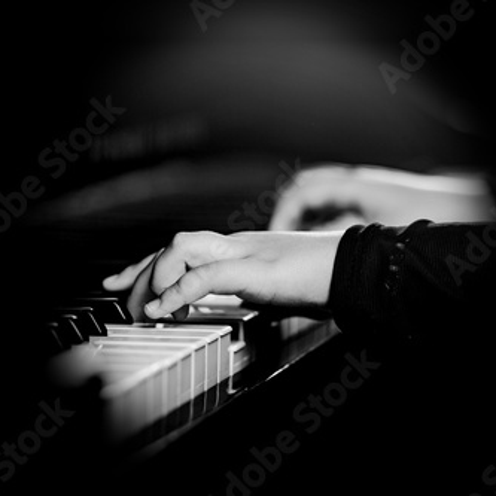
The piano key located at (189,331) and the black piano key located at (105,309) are 70 mm apart.
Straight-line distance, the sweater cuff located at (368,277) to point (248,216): 226 mm.
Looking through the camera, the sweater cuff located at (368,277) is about 851 mm away.
